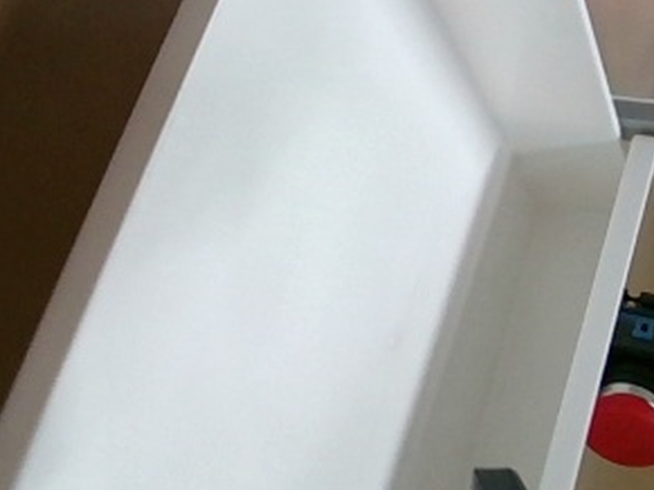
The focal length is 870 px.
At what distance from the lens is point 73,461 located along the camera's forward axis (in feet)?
0.679

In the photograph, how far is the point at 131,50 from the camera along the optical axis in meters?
0.302

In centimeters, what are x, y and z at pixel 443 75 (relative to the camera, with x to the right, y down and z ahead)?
(4.8, -7.0, 35.6)

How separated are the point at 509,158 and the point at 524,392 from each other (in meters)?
0.109

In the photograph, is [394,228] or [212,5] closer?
[212,5]

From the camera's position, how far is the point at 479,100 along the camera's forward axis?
38.9 cm

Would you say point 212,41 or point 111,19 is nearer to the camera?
point 212,41

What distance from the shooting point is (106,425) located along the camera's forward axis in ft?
0.716

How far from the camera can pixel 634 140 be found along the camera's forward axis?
394 millimetres

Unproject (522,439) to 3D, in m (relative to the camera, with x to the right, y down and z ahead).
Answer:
(0.081, 0.080, 0.376)

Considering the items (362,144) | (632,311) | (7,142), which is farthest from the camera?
(632,311)

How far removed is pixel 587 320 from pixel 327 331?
12.0 centimetres

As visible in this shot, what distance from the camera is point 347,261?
321 mm

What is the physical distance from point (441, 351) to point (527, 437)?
1.97 inches

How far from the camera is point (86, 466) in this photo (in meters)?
0.213

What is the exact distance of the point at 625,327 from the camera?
1.262 ft

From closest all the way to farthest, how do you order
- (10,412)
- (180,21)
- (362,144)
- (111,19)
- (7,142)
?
(10,412)
(180,21)
(7,142)
(111,19)
(362,144)

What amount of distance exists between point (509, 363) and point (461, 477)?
5.5 cm

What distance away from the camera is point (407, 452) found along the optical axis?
1.256ft

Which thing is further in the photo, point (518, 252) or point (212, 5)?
point (518, 252)

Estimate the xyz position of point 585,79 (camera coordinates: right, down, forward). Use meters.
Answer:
(0.109, -0.070, 0.369)

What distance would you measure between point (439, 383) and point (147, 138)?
236 mm

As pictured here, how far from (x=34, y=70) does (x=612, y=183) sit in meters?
0.270
